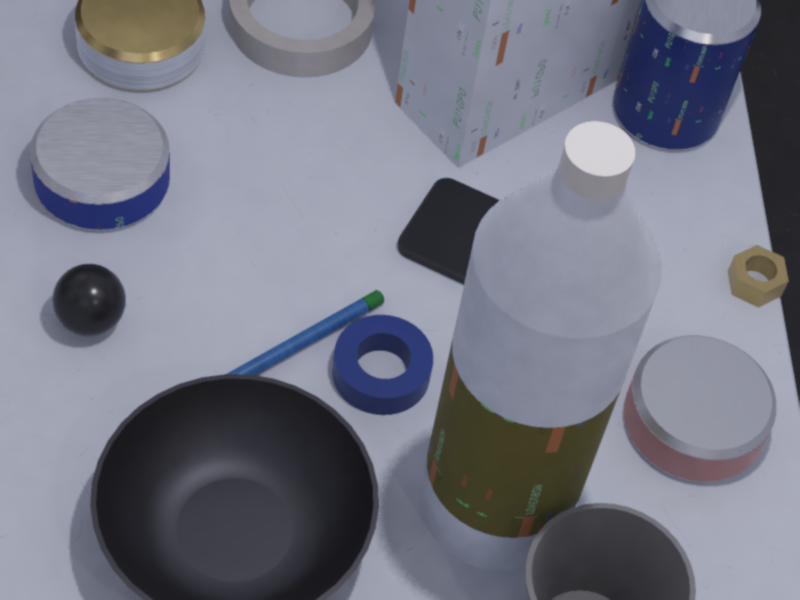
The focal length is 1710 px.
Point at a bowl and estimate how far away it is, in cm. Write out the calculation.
Position in the image: (234, 493)
Edge pixels: (91, 487), (377, 487)
Span in pixels = 377 - 91 = 286 px
Actual span ≈ 15.3 cm
Distance from the camera = focal length * actual span / span in pixels = 1710 * 15.3 / 286 = 91.5 cm
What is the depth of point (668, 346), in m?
1.00
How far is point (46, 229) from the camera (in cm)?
105.4
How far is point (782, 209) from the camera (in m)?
2.36
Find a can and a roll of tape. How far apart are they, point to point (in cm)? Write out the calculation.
Can: pixel (140, 40), depth ≈ 110.5 cm
Roll of tape: pixel (375, 388), depth ≈ 98.8 cm
Difference across the image ≈ 26.8 cm
Depth difference = 110.5 - 98.8 = 11.7 cm
Distance = sqrt(difference across the image^2 + depth difference^2) = sqrt(26.8^2 + 11.7^2) = 29.2 cm
